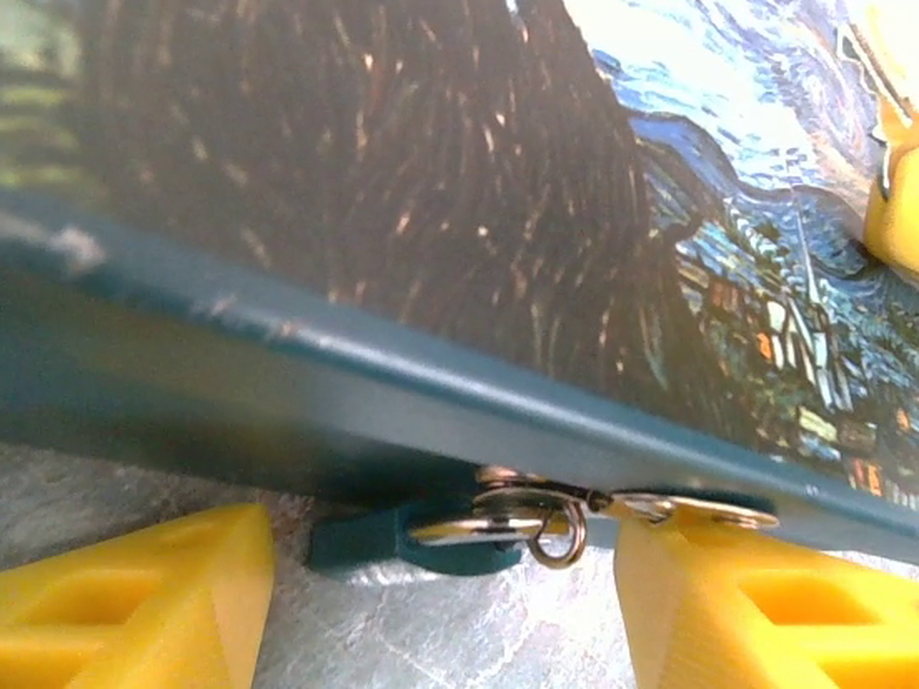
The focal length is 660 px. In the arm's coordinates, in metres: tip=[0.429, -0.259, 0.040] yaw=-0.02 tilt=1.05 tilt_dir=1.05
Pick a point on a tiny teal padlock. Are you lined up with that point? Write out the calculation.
Tiny teal padlock: pixel (385, 536)
Going straight down, the gripper lands at: (443, 533)
Gap right in the image ≈ -0.006 m
Gap up in the image ≈ 0.000 m
Image right, in the arm's axes = (cos(yaw), sin(yaw)) = (cos(-0.02), sin(-0.02)) = (1.000, -0.020)
Image up, in the arm's axes = (-sin(yaw), cos(yaw)) = (0.020, 1.000)
Move = gap right × image right + gap up × image up = -0.006 × (1.000, -0.020) + 0.000 × (0.020, 1.000) = (-0.006, 0.000) m
New position = tip + move = (0.429, -0.259) + (-0.006, 0.000) = (0.423, -0.259) m
Length of the move = √((-0.006)² + 0.000²) = 0.006 m
Lined up (within 0.02 m)? 0.006 < 0.02, so yes
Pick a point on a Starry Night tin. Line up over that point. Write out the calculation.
Starry Night tin: pixel (345, 140)
Going straight down, the gripper lands at: (443, 533)
Gap right in the image ≈ -0.046 m
Gap up in the image ≈ 0.019 m
Image right, in the arm's axes = (cos(yaw), sin(yaw)) = (cos(-0.02), sin(-0.02)) = (1.000, -0.020)
Image up, in the arm's axes = (-sin(yaw), cos(yaw)) = (0.020, 1.000)
Move = gap right × image right + gap up × image up = -0.046 × (1.000, -0.020) + 0.019 × (0.020, 1.000) = (-0.046, 0.020) m
New position = tip + move = (0.429, -0.259) + (-0.046, 0.020) = (0.383, -0.239) m
Length of the move = √((-0.046)² + 0.020²) = 0.050 m
Lined up to begin with (within 0.02 m)? 0.050 ≥ 0.02, so no
